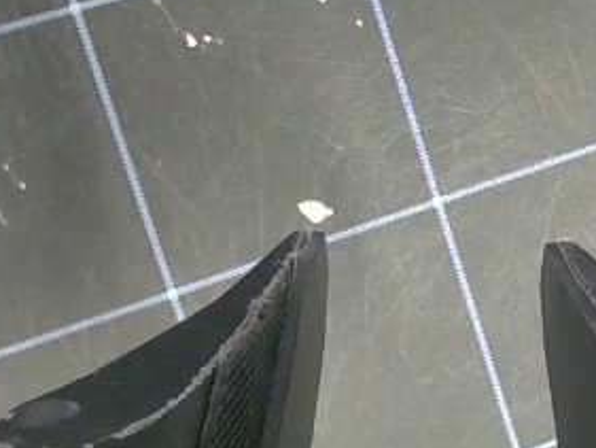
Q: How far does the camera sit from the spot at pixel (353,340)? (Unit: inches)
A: 12.8
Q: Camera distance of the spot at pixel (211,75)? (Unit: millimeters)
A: 313
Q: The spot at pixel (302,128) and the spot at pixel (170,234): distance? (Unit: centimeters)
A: 6.1
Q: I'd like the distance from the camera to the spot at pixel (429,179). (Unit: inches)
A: 12.6
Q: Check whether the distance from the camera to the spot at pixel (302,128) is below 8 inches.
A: no
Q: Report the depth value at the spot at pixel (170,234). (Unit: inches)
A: 12.6
